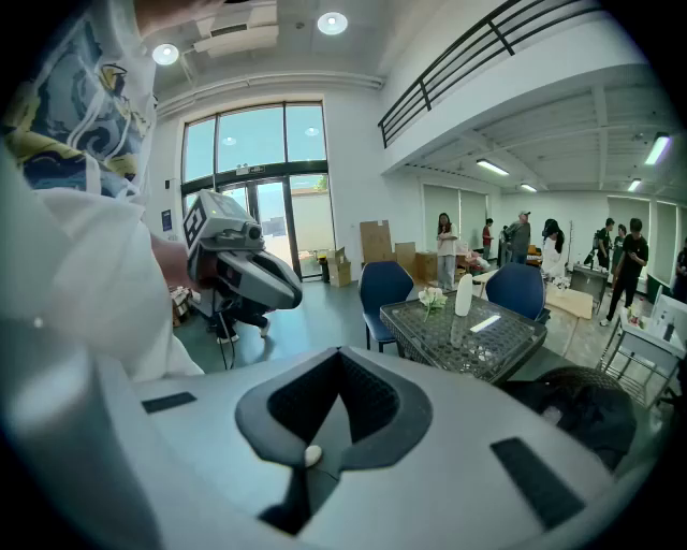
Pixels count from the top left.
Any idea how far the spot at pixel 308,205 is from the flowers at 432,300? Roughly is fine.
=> The distance is about 3.5 m.
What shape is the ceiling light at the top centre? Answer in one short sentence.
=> The ceiling light is round.
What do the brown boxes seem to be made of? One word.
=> Cardboard
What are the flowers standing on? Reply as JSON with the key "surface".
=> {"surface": "dark patterned table"}
